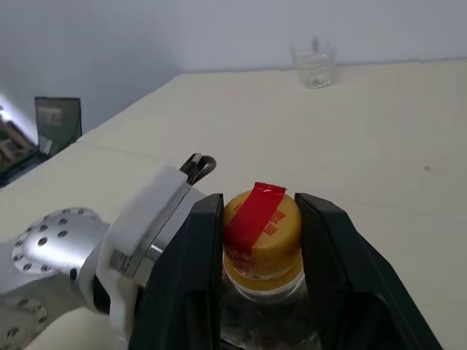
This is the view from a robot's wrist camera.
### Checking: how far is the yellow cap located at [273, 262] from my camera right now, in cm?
8.6 centimeters.

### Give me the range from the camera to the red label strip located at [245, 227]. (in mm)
88 millimeters.

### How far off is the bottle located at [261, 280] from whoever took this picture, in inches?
3.7 inches.

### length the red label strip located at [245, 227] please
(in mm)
24 millimeters.

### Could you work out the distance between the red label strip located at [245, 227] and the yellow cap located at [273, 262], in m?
0.013 meters.

